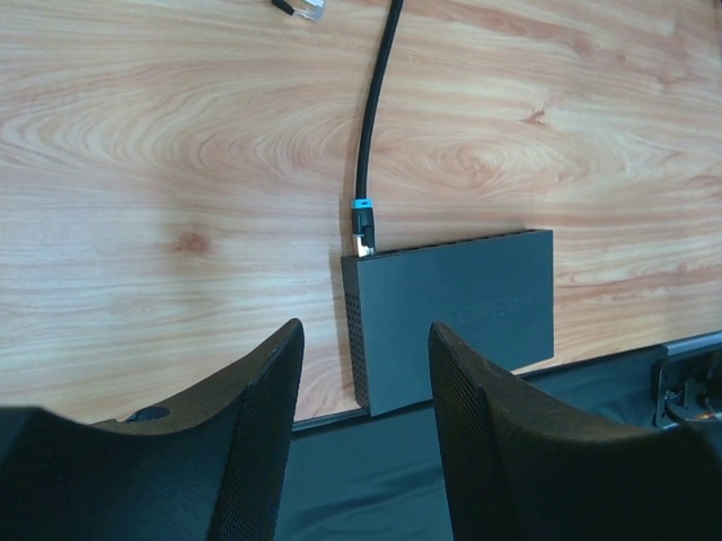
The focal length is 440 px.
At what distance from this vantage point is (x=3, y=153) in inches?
7.87

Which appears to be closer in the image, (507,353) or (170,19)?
(170,19)

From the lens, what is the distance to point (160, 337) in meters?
0.238

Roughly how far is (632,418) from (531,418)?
0.434 metres

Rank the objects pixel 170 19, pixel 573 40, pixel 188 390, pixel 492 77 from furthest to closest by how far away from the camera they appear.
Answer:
pixel 573 40 → pixel 492 77 → pixel 170 19 → pixel 188 390

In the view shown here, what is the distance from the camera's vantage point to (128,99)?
21.8cm

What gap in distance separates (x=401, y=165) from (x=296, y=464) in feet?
0.672

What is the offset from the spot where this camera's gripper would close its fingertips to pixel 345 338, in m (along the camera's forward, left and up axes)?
(0.137, 0.014, -0.022)

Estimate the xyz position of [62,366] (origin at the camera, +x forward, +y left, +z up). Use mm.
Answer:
(220, 155, -47)

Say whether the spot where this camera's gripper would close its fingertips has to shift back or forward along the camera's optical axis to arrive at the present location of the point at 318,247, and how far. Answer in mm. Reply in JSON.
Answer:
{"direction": "forward", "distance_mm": 122}

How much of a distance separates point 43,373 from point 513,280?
28.3 centimetres

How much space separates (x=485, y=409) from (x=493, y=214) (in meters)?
0.264

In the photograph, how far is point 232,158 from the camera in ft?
0.797

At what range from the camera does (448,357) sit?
0.118 meters

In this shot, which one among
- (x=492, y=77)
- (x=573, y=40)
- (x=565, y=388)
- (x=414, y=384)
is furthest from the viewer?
(x=565, y=388)

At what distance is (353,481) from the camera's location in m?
0.298

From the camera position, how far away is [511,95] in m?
0.320

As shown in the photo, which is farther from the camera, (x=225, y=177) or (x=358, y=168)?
(x=358, y=168)

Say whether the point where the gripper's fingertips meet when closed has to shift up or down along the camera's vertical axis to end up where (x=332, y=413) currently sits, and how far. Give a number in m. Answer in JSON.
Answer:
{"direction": "down", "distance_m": 0.071}

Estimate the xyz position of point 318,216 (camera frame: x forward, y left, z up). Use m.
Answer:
(0.268, 0.030, 0.035)

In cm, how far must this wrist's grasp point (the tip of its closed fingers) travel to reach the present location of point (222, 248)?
13.1

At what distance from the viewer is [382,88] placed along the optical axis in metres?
0.276

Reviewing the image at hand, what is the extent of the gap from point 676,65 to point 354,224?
35.3cm

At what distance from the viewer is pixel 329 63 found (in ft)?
0.851

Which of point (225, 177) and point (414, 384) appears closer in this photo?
point (225, 177)

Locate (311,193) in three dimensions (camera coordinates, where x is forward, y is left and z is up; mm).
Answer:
(265, 34, 48)

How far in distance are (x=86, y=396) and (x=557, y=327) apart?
339 millimetres
